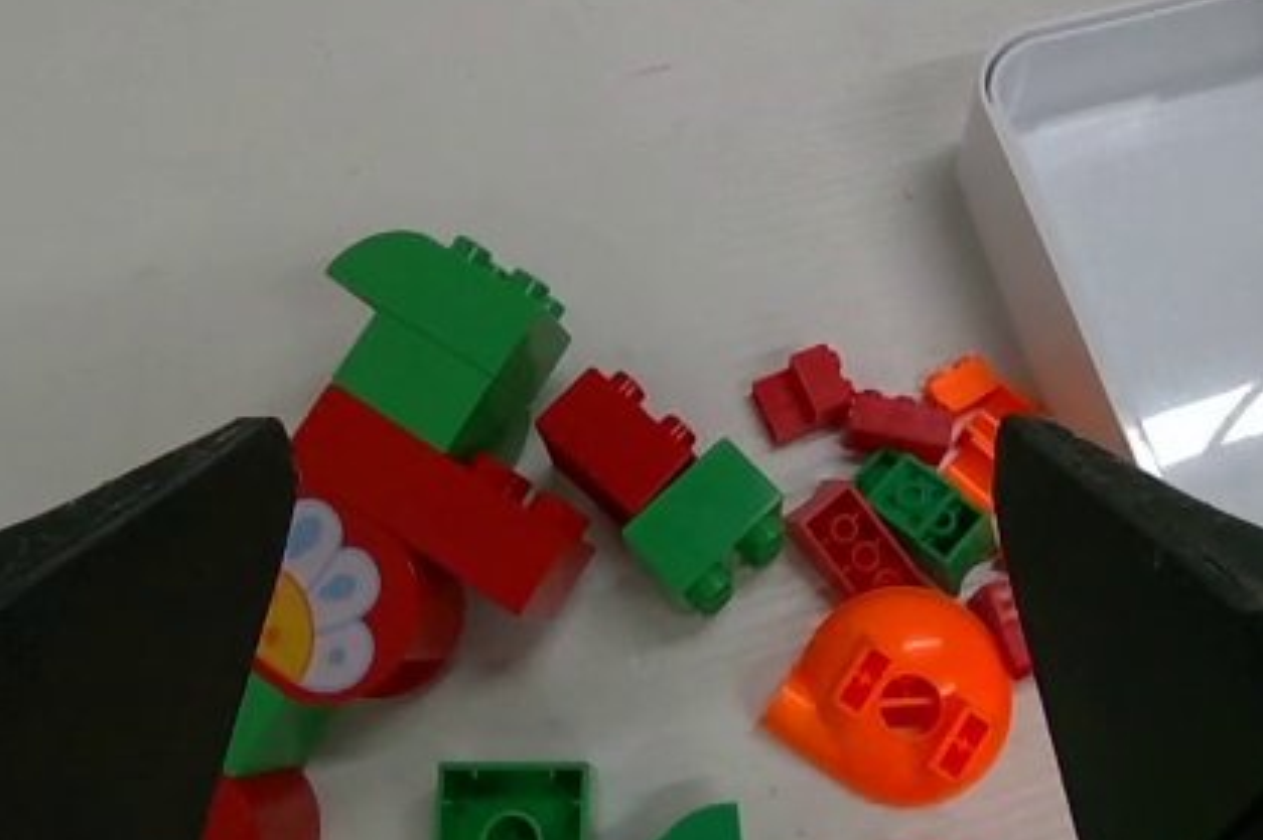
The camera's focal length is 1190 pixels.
If the photo were rotated a quarter turn clockwise, would the green brick at 944,530 end up nearer the top or bottom?
[A] bottom
[B] top
[A] bottom

In 'from the camera, the green lego at 512,823 is on the ___ of the green brick at 944,530', which option is incorrect, right or left?
[A] left
[B] right
[B] right

Cropping away the lower part of the picture bit by bit, which of the green lego at 512,823 or the green brick at 944,530 is the last to remain?
[A] the green lego
[B] the green brick
[B] the green brick

If a horizontal line sweeps down the photo from its top edge, which would it touch first, the green brick at 944,530 or the green lego at 512,823?
[A] the green brick
[B] the green lego
[A] the green brick

